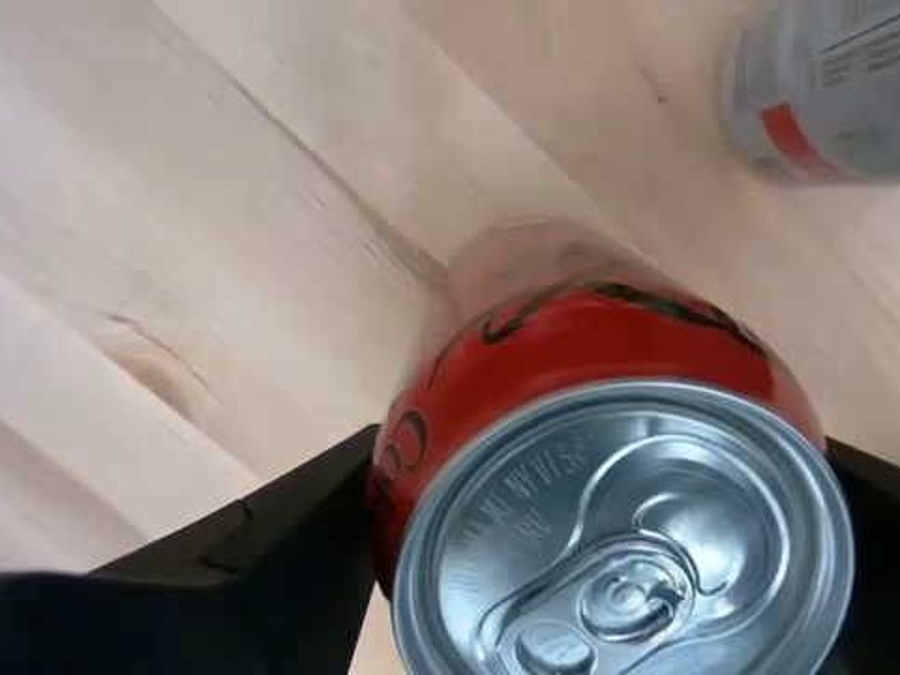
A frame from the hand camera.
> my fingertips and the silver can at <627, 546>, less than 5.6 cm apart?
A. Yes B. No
A
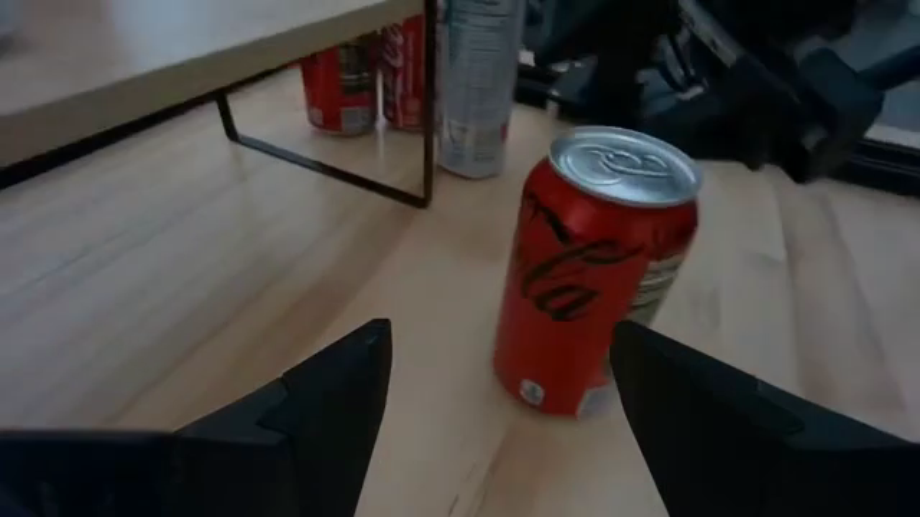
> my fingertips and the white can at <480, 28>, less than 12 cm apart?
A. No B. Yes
A
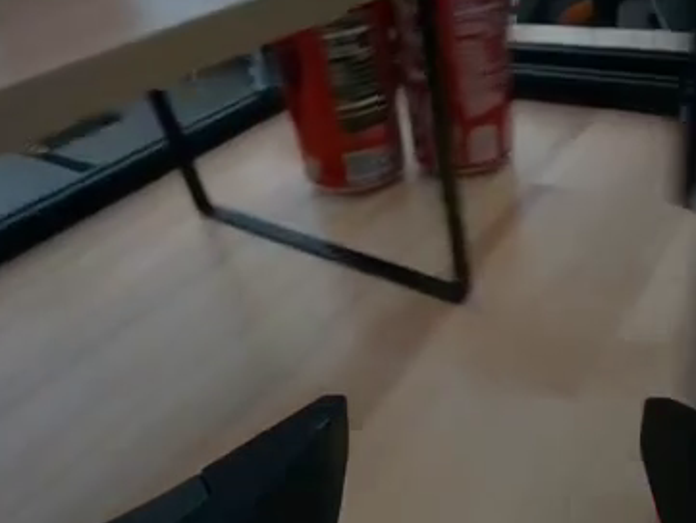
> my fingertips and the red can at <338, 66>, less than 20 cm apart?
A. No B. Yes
A
